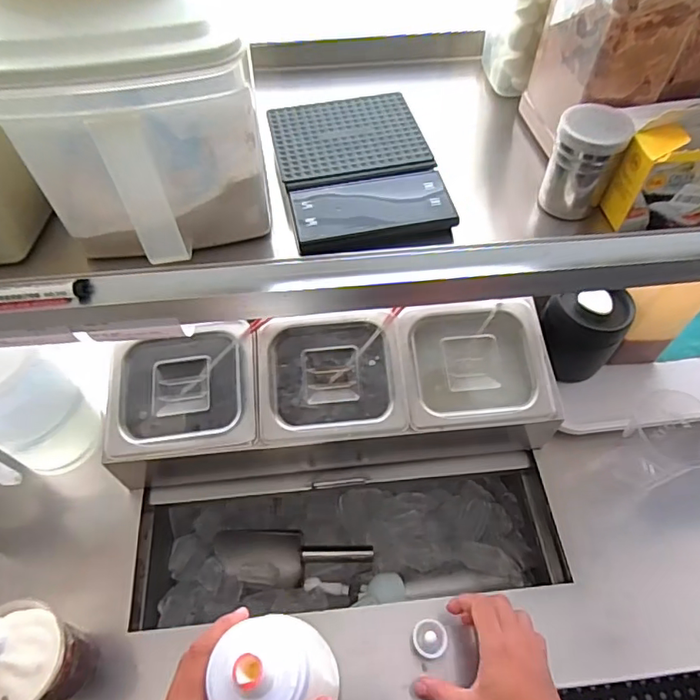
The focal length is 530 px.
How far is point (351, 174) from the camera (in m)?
0.45
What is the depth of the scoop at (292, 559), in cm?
81.8
